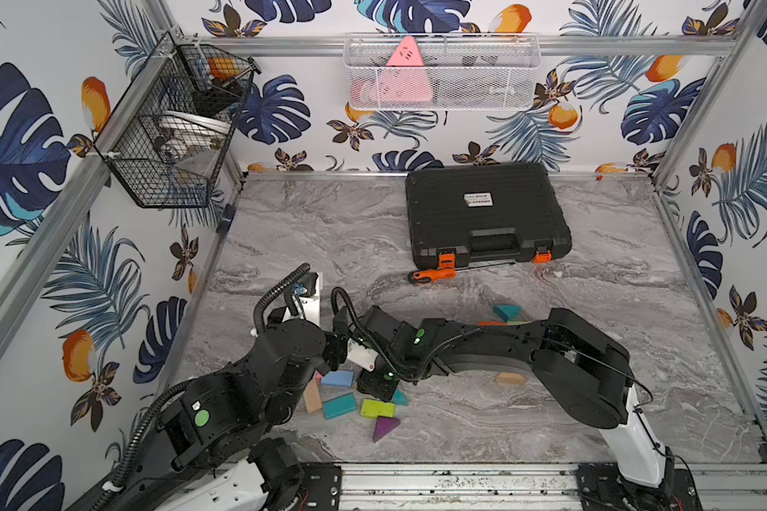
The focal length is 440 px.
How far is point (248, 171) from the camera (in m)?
1.288
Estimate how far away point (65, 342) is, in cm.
67.6
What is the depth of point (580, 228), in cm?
112.7
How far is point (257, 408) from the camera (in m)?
0.483
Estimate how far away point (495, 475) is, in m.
0.788
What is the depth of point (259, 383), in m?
0.479
